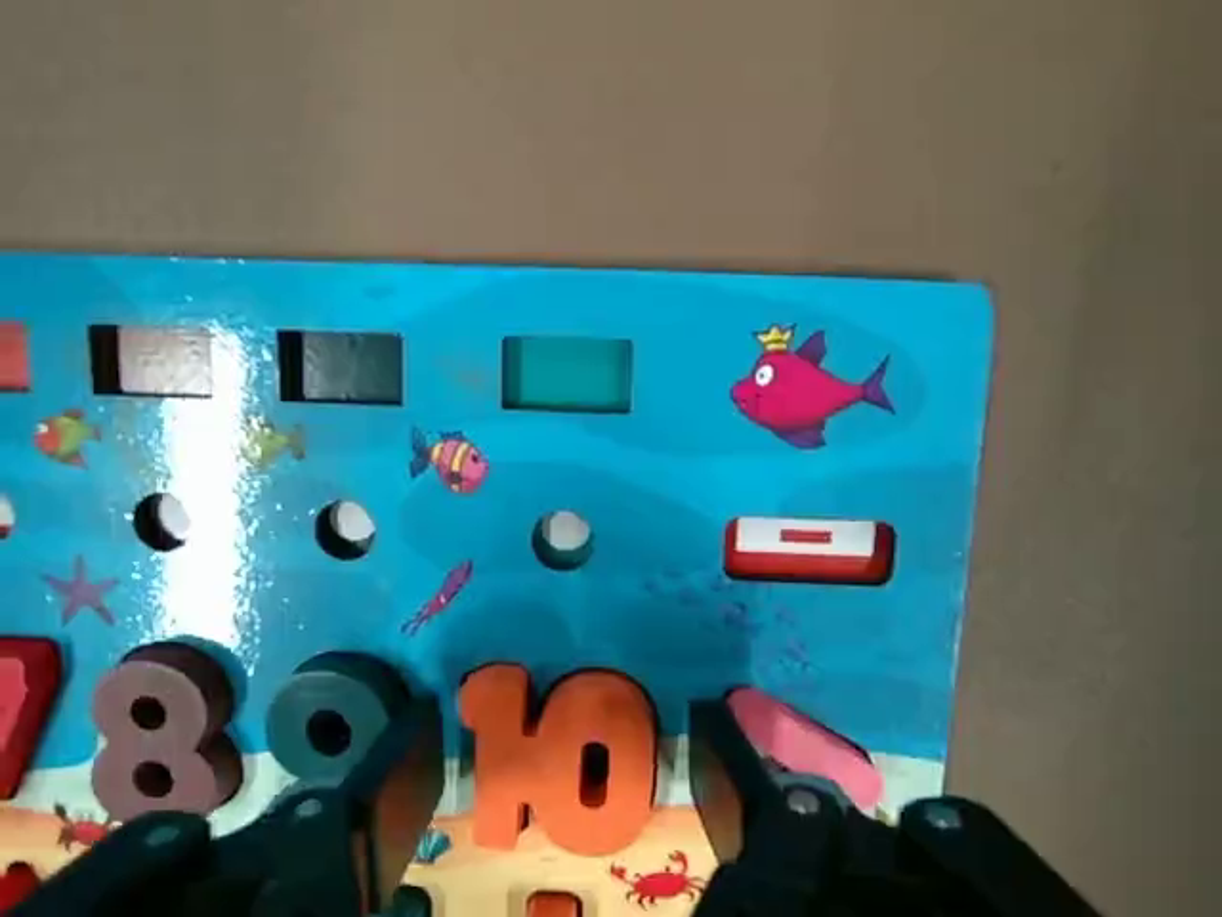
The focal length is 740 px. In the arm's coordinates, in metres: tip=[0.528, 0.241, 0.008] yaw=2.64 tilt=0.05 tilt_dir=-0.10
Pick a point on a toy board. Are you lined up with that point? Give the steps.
Toy board: pixel (676, 488)
Spot straight below the gripper: (573, 720)
Gap right in the image ≈ 0.022 m
Gap up in the image ≈ 0.050 m
Image right, in the arm's axes = (cos(yaw), sin(yaw)) = (cos(2.64), sin(2.64)) = (-0.877, 0.481)
Image up, in the arm's axes = (-sin(yaw), cos(yaw)) = (-0.481, -0.877)
Move = gap right · image right + gap up · image up = 0.022 · (-0.877, 0.481) + 0.050 · (-0.481, -0.877) = (-0.043, -0.033) m
New position = tip + move = (0.528, 0.241) + (-0.043, -0.033) = (0.485, 0.208) m
Distance to move = √((-0.043)² + (-0.033)²) = 0.054 m
Lined up (within 0.02 m)? 0.054 ≥ 0.02, so no
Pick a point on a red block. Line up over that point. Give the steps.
Red block: pixel (31, 663)
Spot straight below the gripper: (573, 720)
Gap right in the image ≈ -0.112 m
Gap up in the image ≈ 0.014 m
Image right, in the arm's axes = (cos(yaw), sin(yaw)) = (cos(2.64), sin(2.64)) = (-0.877, 0.481)
Image up, in the arm's axes = (-sin(yaw), cos(yaw)) = (-0.481, -0.877)
Move = gap right · image right + gap up · image up = -0.112 · (-0.877, 0.481) + 0.014 · (-0.481, -0.877) = (0.091, -0.066) m
New position = tip + move = (0.528, 0.241) + (0.091, -0.066) = (0.619, 0.175) m
Distance to move = √(0.091² + (-0.066)²) = 0.112 m
Lined up to begin with (within 0.02 m)? 0.112 ≥ 0.02, so no
